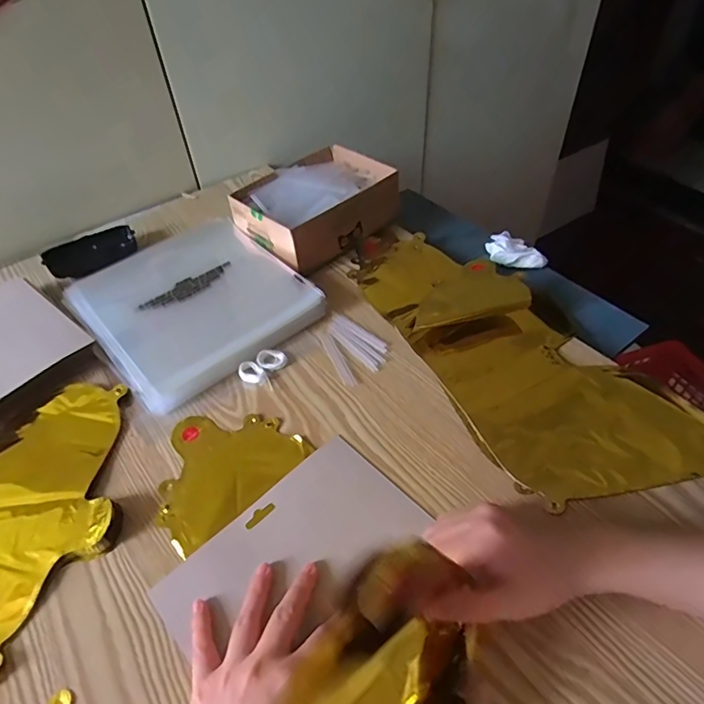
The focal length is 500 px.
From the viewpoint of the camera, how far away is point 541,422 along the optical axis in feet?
1.501

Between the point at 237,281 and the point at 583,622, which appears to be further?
the point at 237,281

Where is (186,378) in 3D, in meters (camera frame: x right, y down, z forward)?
(-0.168, 0.027, 0.502)

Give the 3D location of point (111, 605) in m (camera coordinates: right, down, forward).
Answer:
(-0.178, 0.187, 0.368)

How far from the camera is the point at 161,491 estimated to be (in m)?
0.427

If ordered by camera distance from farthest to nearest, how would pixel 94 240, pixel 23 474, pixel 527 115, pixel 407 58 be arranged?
pixel 527 115 > pixel 407 58 > pixel 94 240 > pixel 23 474

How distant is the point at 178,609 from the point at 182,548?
0.146 ft

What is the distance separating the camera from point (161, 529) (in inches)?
15.89

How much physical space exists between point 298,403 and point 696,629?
0.350 meters

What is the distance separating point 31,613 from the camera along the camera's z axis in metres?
0.365

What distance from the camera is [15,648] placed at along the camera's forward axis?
351mm

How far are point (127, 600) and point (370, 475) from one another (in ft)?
0.681

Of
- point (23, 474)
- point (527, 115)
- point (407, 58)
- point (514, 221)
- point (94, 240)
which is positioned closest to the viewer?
point (23, 474)

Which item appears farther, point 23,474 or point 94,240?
point 94,240

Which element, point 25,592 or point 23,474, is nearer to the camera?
point 25,592

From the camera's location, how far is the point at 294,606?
13.32 inches

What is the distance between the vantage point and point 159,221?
0.711 m

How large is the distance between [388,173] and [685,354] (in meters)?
0.635

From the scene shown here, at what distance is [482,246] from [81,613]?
1.901 ft

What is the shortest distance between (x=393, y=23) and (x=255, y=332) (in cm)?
63.2

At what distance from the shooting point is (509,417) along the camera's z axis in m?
0.459

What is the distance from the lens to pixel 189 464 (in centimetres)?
44.5

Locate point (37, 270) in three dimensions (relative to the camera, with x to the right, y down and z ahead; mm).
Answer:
(-407, -105, 643)
